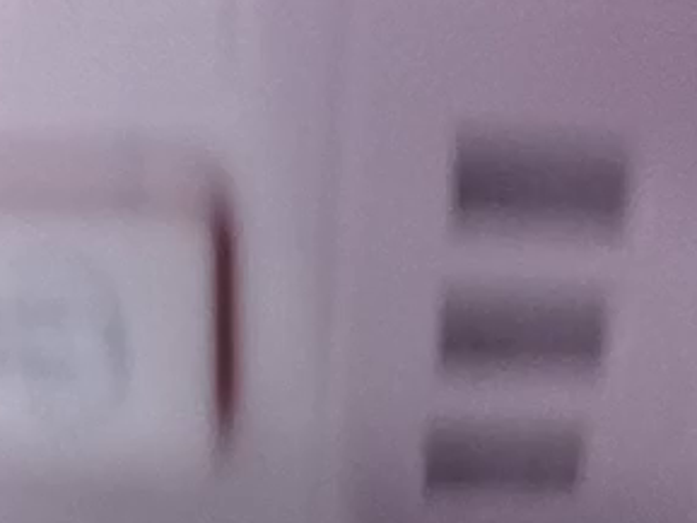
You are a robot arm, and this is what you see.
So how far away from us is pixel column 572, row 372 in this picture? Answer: The depth is 3.4 cm.
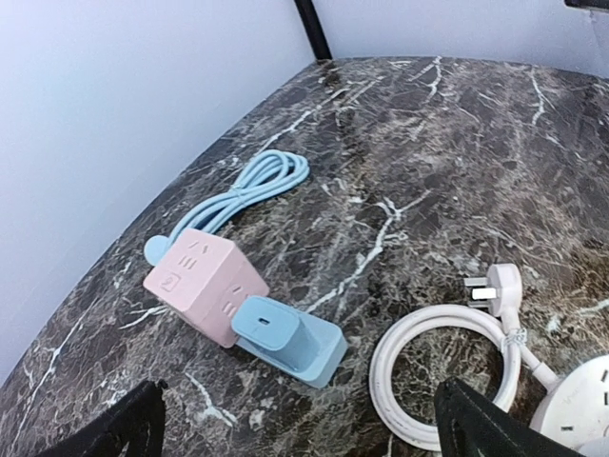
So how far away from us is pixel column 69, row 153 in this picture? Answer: The depth is 40.0 cm.
